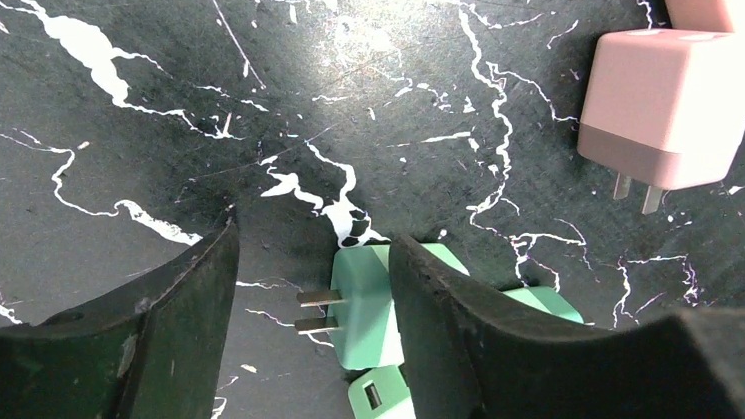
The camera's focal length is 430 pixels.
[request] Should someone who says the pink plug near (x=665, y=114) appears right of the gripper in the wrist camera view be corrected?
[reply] No
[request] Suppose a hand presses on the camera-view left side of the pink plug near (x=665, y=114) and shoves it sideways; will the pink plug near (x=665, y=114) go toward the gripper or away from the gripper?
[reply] Away from the gripper
